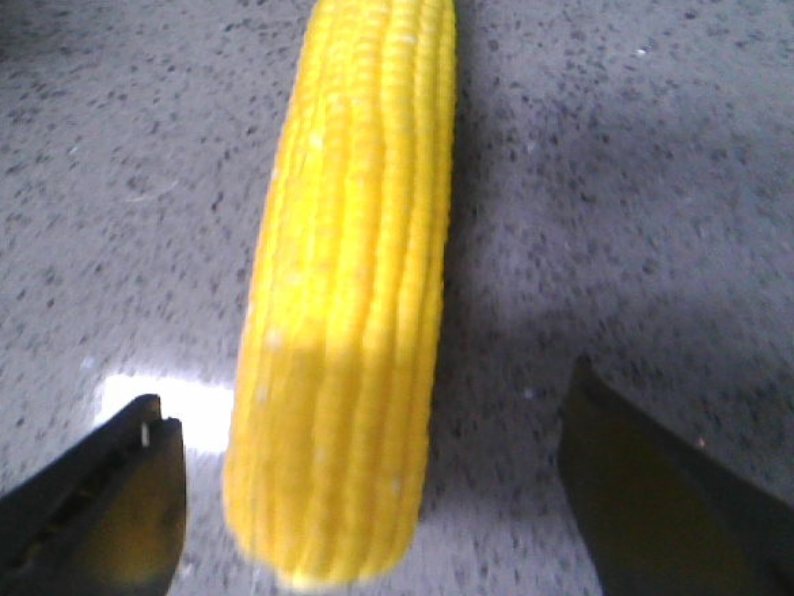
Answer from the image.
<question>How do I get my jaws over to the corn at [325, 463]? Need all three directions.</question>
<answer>Left: 1.0 cm, down: 2.9 cm, forward: 3.1 cm</answer>
